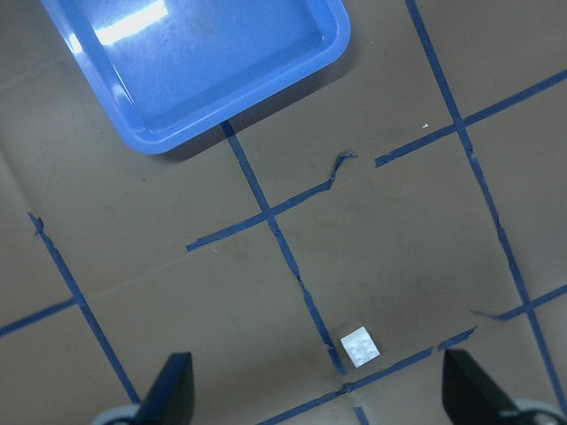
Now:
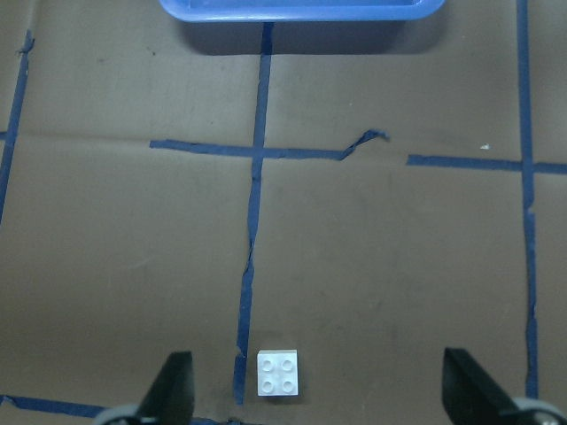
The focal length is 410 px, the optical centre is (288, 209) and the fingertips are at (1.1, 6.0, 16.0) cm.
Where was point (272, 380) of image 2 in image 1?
[360, 355]
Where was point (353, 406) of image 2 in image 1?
[413, 338]
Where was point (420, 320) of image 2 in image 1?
[432, 266]
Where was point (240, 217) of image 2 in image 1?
[281, 265]
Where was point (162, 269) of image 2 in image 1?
[248, 326]
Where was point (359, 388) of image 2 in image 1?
[412, 326]
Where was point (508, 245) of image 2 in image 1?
[468, 188]
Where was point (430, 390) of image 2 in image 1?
[455, 303]
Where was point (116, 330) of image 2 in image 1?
[241, 378]
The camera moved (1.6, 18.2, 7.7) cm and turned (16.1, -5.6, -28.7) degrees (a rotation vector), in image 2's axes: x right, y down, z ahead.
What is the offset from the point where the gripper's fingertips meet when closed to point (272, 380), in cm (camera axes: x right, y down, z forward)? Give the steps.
Match in image 1: (360, 355)
Lens distortion: small
With the camera's turn undone = (360, 355) rotated by (-16.1, 5.6, 28.7) degrees = (290, 534)
Parallax in y = 534 - 380 = 154 px
Pixels from centre = 534 - 209 = 325 px
Depth = (focal length * move down - pixels from centre * move ahead) / parallax = (410 * 18.2 - 325 * 7.7) / 154 = (7462 - 2502.5) / 154 = 4959.5 / 154 = 32.2 cm
Right of the camera = (x - centre x) * depth / focal length = (272 - 288) * 32.2 / 410 = -1.3 cm
Down from the camera = (y - centre y) * depth / focal length = (380 - 209) * 32.2 / 410 = 13.4 cm
From the fingertips = (right, down, depth) - fingertips = (-1.3, 13.4, 32.2) - (1.1, 6.0, 16.0) = (-2.4, 7.4, 16.2) cm
Is that point where the fingertips would close? no
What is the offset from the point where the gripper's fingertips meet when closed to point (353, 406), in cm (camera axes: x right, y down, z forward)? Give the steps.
Match in image 1: (413, 338)
Lens distortion: small
With the camera's turn undone = (413, 338) rotated by (-16.1, 5.6, 28.7) degrees = (356, 551)
Parallax in y = 551 - 406 = 145 px
Pixels from centre = 551 - 209 = 342 px
Depth = (focal length * move down - pixels from centre * move ahead) / parallax = (410 * 18.2 - 342 * 7.7) / 145 = (7462 - 2633.4) / 145 = 4828.6 / 145 = 33.3 cm
Right of the camera = (x - centre x) * depth / focal length = (353 - 288) * 33.3 / 410 = 5.3 cm
Down from the camera = (y - centre y) * depth / focal length = (406 - 209) * 33.3 / 410 = 16.0 cm
From the fingertips = (right, down, depth) - fingertips = (5.3, 16.0, 33.3) - (1.1, 6.0, 16.0) = (4.2, 10.0, 17.3) cm
Is that point where the fingertips would close? no
